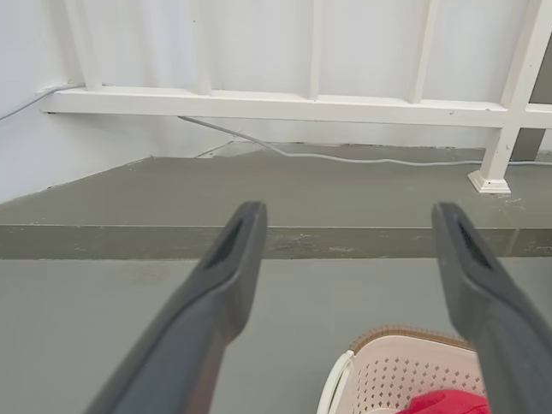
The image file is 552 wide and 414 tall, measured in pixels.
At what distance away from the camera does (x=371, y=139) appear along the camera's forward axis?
1048 mm

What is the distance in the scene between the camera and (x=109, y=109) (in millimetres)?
774

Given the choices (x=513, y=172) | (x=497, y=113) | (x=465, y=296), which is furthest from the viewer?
(x=513, y=172)

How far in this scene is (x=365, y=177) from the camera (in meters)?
0.894

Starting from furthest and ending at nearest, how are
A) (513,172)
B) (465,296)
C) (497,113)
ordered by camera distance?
(513,172)
(497,113)
(465,296)

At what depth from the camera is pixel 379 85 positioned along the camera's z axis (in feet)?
3.253

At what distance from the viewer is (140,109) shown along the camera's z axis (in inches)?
30.45

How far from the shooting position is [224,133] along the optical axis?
98.9 cm

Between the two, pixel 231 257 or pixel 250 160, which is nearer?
pixel 231 257

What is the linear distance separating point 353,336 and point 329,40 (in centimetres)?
65.1

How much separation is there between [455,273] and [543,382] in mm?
28

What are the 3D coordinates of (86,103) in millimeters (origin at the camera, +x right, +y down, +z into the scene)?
(-328, -183, 770)

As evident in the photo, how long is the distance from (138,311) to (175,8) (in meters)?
0.585

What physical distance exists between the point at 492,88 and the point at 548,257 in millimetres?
454

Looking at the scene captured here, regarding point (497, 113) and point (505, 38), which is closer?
point (497, 113)

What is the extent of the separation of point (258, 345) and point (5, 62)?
597 millimetres

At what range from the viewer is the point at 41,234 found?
77.8 cm

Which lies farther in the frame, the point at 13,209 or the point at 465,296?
the point at 13,209

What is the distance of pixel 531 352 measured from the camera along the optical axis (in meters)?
0.062

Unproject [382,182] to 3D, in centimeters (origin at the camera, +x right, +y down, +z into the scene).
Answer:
(22.9, -5.3, 87.6)

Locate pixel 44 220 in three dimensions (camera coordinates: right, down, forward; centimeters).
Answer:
(-39.8, 2.2, 78.0)

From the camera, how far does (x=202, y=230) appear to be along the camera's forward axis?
76.3 centimetres

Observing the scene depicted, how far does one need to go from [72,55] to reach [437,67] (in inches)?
30.17
